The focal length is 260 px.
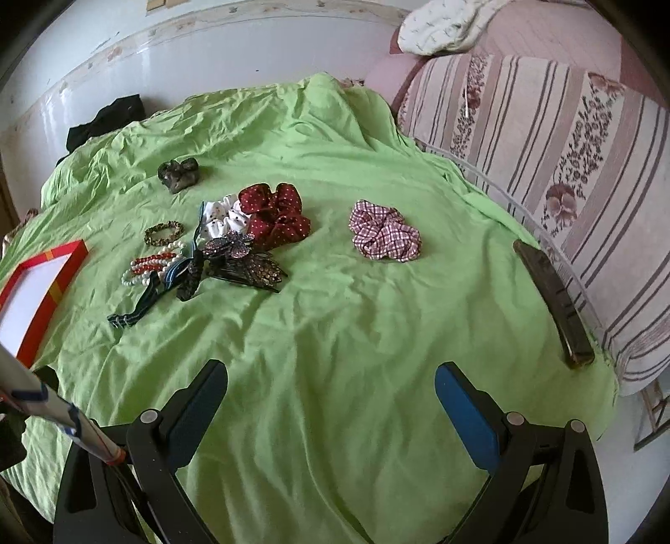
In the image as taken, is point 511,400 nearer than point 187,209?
Yes

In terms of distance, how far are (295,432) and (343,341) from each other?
0.080 metres

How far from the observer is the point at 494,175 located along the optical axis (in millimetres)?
341

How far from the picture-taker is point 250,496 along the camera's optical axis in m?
0.112

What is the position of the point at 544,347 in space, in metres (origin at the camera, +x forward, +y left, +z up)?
(0.164, -0.189, -0.052)

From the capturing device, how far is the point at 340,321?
0.712ft

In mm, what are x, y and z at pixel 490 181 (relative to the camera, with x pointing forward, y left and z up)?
(355, -278, 185)

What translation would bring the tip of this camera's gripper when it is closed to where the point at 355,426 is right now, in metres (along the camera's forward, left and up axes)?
(0.019, -0.015, -0.053)

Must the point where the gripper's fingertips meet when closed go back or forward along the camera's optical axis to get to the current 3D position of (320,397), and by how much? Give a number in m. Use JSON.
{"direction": "forward", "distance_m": 0.034}

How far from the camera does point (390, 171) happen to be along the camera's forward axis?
1.411 ft

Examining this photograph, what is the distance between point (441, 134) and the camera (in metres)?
0.454

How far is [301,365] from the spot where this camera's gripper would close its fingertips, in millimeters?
62

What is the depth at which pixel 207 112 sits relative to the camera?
0.474 m

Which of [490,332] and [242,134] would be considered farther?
[242,134]

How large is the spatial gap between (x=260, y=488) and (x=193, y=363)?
4.49 inches

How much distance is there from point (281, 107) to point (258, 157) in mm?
161

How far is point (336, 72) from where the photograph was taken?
692mm

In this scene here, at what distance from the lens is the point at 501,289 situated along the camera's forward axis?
22.3 cm

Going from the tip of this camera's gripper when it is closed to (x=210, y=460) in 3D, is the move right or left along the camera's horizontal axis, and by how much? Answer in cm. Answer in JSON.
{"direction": "left", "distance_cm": 7.9}

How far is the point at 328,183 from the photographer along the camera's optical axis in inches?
16.67

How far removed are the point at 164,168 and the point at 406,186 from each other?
1.587ft

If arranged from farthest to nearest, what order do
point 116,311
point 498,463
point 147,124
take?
point 147,124, point 116,311, point 498,463

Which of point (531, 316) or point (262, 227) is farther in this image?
point (262, 227)

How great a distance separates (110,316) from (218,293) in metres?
0.135

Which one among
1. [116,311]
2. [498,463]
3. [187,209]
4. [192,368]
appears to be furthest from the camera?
[187,209]

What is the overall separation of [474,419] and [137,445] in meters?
0.108

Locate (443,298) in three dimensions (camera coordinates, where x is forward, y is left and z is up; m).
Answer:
(0.224, -0.106, -0.009)
